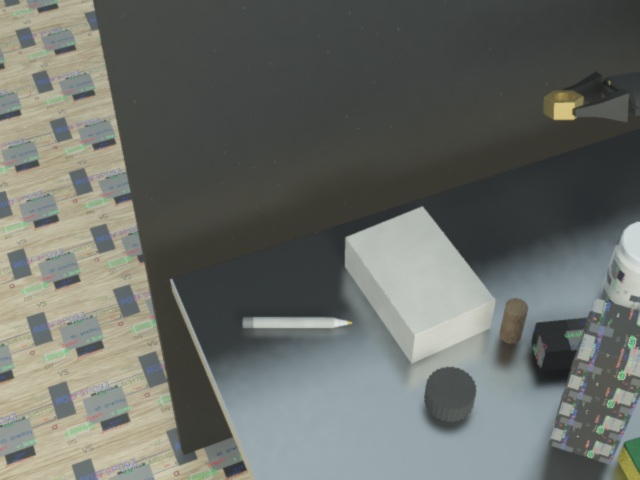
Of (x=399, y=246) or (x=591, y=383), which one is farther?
(x=399, y=246)

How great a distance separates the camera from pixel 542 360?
131.6 cm

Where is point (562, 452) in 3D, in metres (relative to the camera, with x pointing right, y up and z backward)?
(0.282, -0.247, -1.261)

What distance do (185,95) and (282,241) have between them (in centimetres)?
36.2

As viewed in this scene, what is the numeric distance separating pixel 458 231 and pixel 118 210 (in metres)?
1.095

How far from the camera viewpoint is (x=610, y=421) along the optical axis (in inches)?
46.75

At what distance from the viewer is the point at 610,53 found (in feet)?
5.352

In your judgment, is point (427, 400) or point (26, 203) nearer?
point (427, 400)

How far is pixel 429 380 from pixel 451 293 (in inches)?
4.49

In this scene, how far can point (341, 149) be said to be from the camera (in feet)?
5.069

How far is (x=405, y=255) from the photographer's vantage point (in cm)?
137.1

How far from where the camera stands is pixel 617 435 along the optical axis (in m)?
1.202

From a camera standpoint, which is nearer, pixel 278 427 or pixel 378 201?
pixel 278 427

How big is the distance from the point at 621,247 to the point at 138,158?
24.31 inches

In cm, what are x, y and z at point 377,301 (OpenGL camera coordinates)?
(7.3, -7.8, -137.0)

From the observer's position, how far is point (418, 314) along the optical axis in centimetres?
131.2

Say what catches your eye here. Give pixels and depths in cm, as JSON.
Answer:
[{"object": "marker", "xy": [293, 322], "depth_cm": 136.4}, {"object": "cap", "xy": [450, 394], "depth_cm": 127.9}]

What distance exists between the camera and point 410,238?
4.558ft
